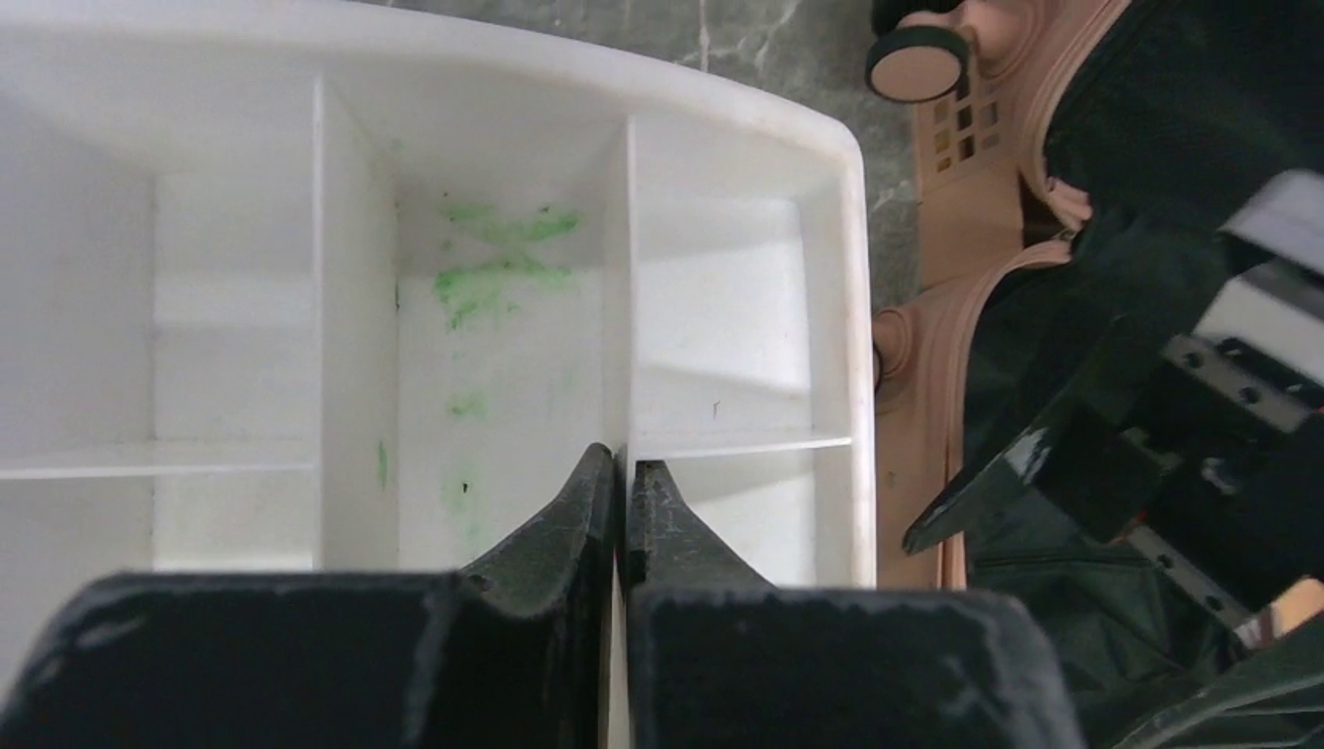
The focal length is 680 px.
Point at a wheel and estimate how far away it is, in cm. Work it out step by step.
Location: (921, 53)
Edges: (867, 64), (967, 64)
Size in pixels = 967 - 867 = 100 px
Real size ≈ 5.3 cm
Depth = focal length · real size / size in pixels = 680 · 5.3 / 100 = 36.0 cm
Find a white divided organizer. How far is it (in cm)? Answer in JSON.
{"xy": [416, 250], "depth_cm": 16.9}
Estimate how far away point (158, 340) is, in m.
0.160
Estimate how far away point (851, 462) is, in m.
0.158
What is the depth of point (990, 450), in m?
0.267
